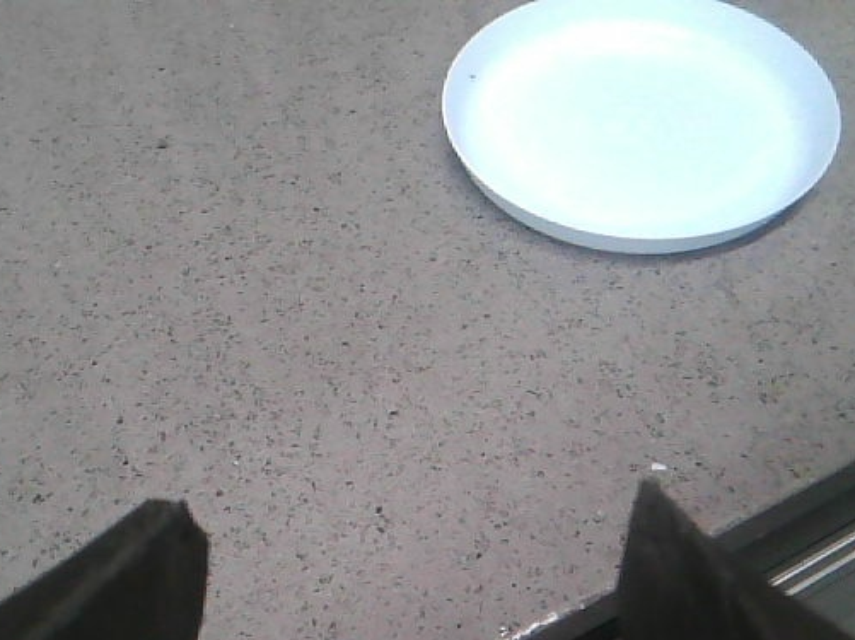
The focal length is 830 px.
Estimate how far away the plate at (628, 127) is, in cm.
37.9
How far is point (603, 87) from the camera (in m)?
0.429
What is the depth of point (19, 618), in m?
0.081
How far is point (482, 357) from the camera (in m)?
0.342
